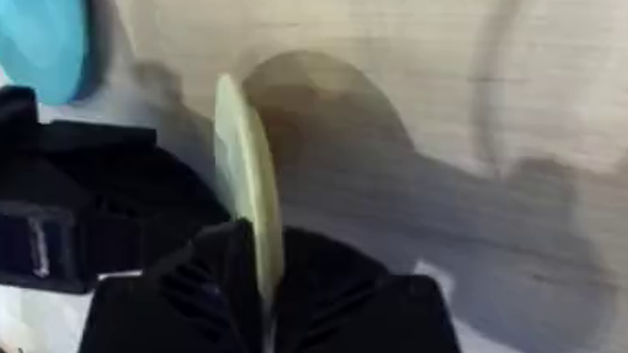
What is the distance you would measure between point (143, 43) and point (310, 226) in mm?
115

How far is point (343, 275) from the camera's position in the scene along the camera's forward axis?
15.5cm

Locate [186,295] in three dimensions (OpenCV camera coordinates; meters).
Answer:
(-0.031, 0.029, 0.145)

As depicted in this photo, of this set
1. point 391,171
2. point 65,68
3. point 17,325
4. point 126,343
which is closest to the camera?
point 126,343

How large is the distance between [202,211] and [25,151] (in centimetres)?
8.0

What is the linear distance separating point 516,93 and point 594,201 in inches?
1.46

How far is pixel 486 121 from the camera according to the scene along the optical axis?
0.617ft

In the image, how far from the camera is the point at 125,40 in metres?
0.28

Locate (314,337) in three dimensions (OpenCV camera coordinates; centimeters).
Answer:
(0.0, 3.5, 13.2)

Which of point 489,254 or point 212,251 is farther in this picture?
point 489,254

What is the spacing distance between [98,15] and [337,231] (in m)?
0.16

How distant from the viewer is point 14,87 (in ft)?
0.89

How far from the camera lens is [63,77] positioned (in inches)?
12.32

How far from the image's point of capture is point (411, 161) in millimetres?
209

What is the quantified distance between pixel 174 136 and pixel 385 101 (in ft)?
0.39

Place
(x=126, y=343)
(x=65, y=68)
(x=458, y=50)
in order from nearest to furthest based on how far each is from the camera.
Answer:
(x=126, y=343) → (x=458, y=50) → (x=65, y=68)

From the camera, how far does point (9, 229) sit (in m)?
0.21

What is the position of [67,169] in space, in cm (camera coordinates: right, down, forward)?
(-10.3, -0.3, 24.5)

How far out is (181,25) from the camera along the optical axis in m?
0.26

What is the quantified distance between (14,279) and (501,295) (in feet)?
0.57

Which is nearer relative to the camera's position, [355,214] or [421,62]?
[421,62]

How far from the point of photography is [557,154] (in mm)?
179

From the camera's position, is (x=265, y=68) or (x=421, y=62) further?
(x=265, y=68)
